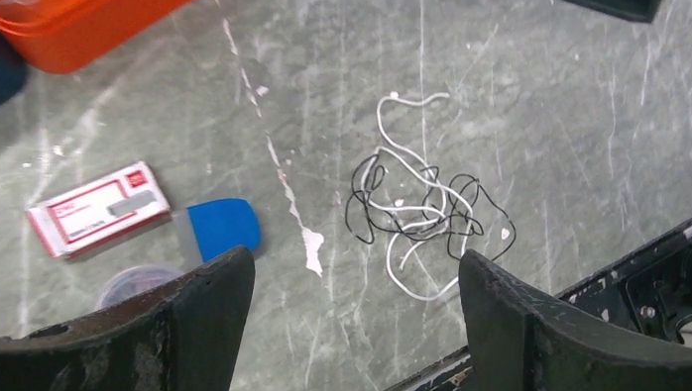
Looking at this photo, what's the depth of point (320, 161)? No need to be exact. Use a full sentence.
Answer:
From the viewpoint of this photo, point (320, 161) is 0.35 m away.
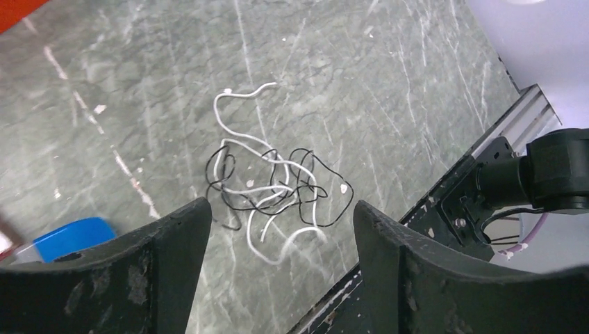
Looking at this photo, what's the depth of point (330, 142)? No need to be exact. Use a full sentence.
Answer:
From the viewpoint of this photo, point (330, 142) is 0.34 m away.
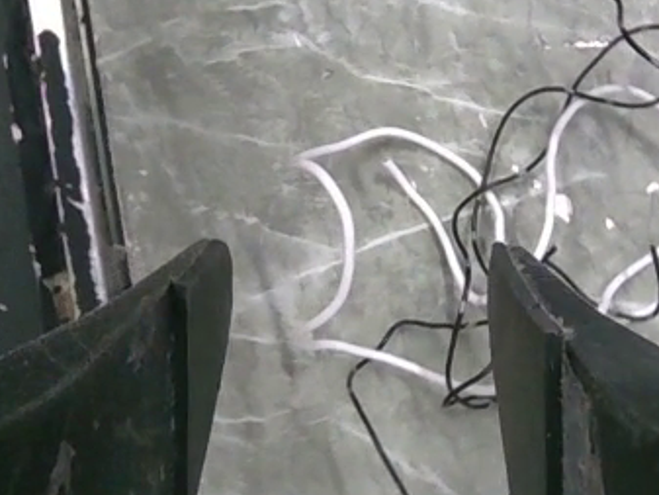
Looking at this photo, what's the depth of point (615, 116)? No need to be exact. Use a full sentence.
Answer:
From the viewpoint of this photo, point (615, 116) is 0.26 m away.
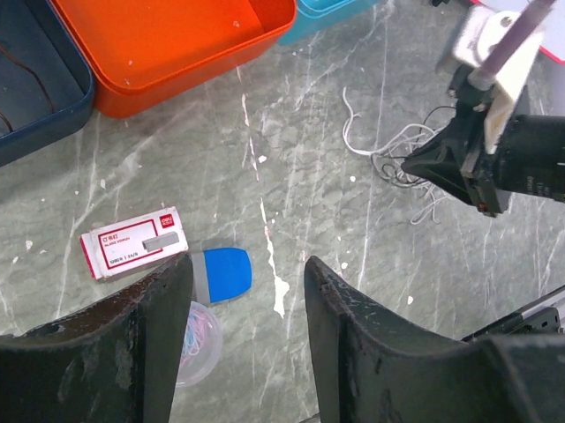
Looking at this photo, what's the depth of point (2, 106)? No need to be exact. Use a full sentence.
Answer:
From the viewpoint of this photo, point (2, 106) is 0.26 m away.
